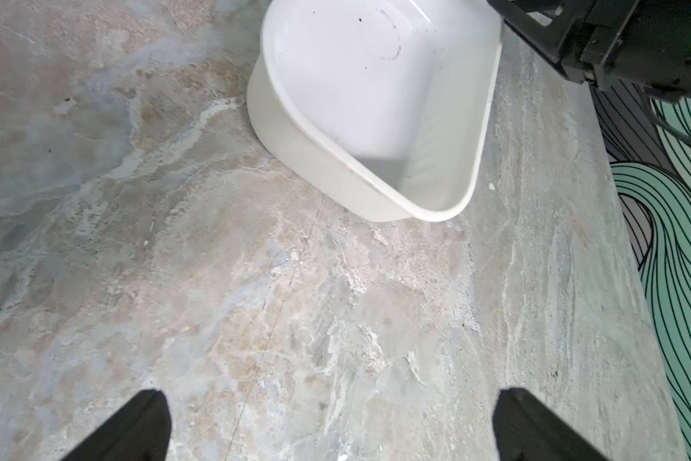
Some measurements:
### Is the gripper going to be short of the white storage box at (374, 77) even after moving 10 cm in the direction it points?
Yes.

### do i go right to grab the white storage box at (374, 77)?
Yes.

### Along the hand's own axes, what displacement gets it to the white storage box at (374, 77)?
3.8 cm to the right, 4.9 cm up, 25.5 cm forward.

